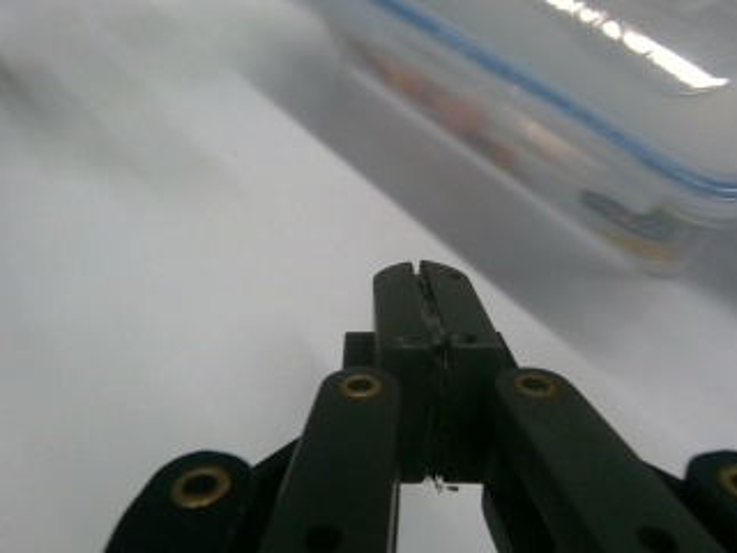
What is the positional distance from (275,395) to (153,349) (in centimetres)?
4.6

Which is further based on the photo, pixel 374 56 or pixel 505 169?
pixel 374 56

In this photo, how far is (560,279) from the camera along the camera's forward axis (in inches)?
6.94

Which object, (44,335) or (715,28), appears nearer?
(44,335)

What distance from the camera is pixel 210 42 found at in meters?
0.25

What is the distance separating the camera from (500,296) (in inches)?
6.85

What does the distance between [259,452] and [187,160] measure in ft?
0.42

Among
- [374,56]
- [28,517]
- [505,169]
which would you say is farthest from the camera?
[374,56]

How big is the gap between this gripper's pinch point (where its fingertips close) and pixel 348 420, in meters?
0.05

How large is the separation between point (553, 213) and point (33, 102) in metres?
0.24

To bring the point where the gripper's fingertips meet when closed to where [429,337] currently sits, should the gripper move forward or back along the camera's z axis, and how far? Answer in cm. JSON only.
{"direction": "back", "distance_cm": 3.1}

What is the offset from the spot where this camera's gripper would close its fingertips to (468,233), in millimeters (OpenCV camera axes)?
(27, -22, 76)

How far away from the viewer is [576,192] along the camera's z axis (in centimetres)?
19.6

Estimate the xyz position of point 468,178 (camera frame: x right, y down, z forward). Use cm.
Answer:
(4.0, -4.0, 20.2)

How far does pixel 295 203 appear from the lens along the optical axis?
19.8 cm

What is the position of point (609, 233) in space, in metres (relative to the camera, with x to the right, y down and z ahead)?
(0.090, -0.016, 0.186)

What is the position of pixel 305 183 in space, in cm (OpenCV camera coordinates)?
(-2.6, -3.8, 20.3)

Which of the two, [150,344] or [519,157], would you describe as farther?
[519,157]

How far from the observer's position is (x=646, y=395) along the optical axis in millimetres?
154

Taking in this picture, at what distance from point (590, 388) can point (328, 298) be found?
0.09m

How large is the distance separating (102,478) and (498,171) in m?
0.17

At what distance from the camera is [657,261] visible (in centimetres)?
17.8

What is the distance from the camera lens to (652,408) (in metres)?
0.15

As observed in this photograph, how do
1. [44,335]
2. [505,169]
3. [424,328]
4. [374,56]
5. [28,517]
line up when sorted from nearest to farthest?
[424,328]
[28,517]
[44,335]
[505,169]
[374,56]

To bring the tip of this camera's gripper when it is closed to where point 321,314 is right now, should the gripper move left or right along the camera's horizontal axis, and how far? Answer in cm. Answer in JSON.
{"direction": "left", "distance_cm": 2.6}

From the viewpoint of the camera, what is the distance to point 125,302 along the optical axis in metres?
0.18

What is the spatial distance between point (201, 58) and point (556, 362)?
0.21m
